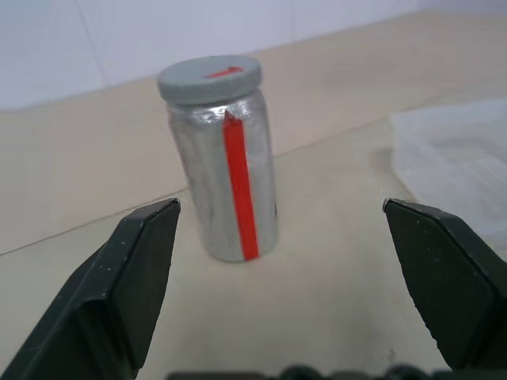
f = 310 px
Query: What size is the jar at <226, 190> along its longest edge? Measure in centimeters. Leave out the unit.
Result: 12.3
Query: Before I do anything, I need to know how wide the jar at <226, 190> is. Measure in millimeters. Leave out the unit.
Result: 49
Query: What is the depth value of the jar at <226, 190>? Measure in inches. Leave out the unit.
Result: 6.7
